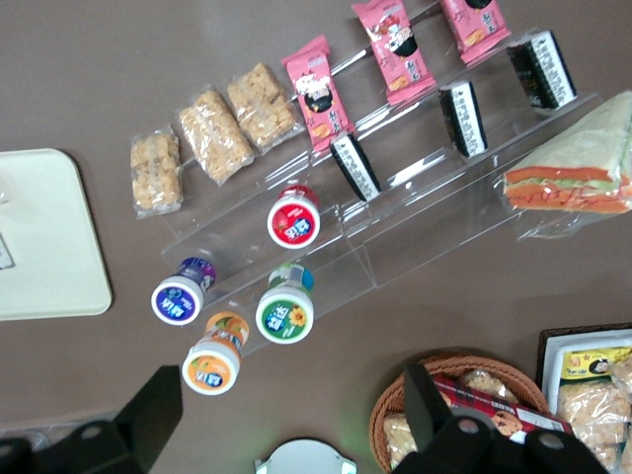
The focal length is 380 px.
Q1. In a left-right mirrored copy of the photo, which side of the packet at pixel (385, 20) is the sandwich at pixel (580, 172) on, left or right?
A1. Left

Q2. Swiping the sandwich at pixel (580, 172) away from the gripper: left or right, from the camera's view?
A2. Right

